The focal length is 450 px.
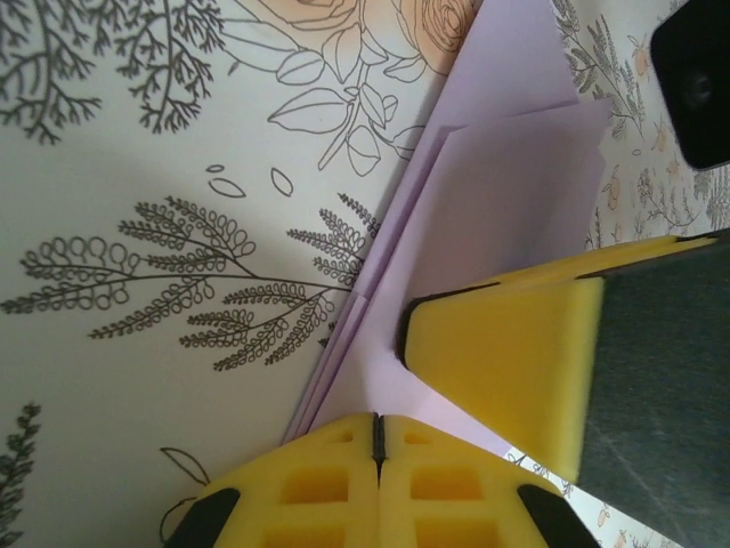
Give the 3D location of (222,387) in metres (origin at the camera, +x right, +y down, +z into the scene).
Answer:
(-0.024, 0.019, 0.074)

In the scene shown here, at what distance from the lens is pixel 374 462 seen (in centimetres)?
7.1

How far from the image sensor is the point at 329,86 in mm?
83

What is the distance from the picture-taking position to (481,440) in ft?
0.424

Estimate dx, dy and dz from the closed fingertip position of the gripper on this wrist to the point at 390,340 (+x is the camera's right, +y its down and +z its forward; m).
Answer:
(0.003, -0.020, 0.006)

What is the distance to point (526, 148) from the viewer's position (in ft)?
0.429

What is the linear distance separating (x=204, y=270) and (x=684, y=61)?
130mm

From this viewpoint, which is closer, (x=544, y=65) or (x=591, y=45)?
(x=544, y=65)

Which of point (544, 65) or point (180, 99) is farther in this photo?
point (544, 65)

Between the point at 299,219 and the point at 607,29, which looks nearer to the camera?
the point at 299,219

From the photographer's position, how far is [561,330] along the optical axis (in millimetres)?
74

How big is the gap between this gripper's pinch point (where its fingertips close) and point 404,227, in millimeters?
46

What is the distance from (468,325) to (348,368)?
0.085 feet

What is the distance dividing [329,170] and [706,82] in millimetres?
102

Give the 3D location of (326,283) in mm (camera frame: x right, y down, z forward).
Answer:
(-8, 2, 87)

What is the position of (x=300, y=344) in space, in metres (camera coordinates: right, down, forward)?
(-0.013, 0.013, 0.084)

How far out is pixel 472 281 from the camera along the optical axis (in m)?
0.119

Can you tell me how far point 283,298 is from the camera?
0.080m

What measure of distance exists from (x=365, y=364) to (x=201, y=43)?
0.066m

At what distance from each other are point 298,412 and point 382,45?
7.6cm

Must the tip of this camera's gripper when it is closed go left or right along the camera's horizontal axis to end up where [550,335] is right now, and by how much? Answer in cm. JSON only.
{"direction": "right", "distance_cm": 2.9}

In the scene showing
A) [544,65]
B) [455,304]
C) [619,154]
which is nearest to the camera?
[455,304]

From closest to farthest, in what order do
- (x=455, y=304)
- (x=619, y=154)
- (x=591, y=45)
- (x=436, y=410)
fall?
(x=455, y=304) → (x=436, y=410) → (x=591, y=45) → (x=619, y=154)

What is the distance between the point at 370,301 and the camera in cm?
9.5

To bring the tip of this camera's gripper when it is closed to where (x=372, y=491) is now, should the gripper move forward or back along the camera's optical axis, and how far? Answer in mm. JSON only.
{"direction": "back", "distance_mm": 30}

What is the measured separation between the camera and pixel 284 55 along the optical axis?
0.076m

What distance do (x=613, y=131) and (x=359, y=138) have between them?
0.139 m
